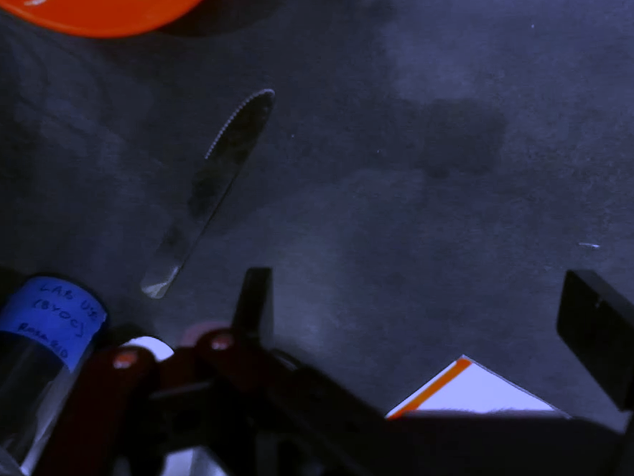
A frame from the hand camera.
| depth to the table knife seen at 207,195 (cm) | 28 |
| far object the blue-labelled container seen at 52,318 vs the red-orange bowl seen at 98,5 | blue-labelled container |
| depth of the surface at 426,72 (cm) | 23 |
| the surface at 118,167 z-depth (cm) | 28 |
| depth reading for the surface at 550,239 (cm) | 27 |
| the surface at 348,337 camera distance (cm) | 33 |
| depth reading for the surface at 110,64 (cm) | 25 |
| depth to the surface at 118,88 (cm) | 25 |
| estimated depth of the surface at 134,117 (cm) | 26 |
